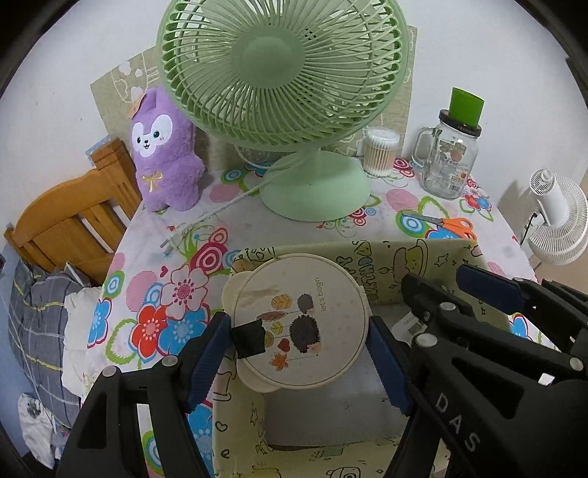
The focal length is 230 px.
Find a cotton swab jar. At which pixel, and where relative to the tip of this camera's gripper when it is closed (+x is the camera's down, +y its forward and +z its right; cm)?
(380, 151), offset (-20.6, 18.8, 13.6)

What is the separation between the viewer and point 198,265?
0.272 metres

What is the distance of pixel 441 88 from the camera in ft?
0.892

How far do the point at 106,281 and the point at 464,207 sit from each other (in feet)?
2.007

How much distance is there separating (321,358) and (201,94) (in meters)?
0.211

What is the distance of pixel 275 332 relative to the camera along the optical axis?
10.7 cm

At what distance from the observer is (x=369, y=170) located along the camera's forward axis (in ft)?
1.177

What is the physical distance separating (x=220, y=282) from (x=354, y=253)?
0.555 feet

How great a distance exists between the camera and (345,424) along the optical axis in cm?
15.2

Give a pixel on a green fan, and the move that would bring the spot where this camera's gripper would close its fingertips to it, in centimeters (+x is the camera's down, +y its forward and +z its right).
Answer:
(283, 74), offset (-16.4, -1.0, -0.9)

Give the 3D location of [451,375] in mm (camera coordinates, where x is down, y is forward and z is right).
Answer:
(29, 40, 38)

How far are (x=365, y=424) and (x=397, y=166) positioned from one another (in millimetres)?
415

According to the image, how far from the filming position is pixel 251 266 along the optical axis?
154 mm

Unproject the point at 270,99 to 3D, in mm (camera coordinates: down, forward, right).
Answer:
(-121, 142, -20)

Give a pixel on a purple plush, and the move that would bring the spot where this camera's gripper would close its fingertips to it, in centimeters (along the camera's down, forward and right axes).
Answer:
(164, 154), offset (-18.8, 14.1, -19.9)

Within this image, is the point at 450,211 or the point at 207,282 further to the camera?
the point at 450,211

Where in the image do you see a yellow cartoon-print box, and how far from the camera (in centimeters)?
(412, 261), 15.8 centimeters

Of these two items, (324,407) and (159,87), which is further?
(159,87)

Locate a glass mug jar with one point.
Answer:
(450, 154)

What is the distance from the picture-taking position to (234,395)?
10.6 centimetres

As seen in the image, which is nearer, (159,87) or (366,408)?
(366,408)

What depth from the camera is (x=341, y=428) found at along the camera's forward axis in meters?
0.150

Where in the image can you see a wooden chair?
(66, 221)
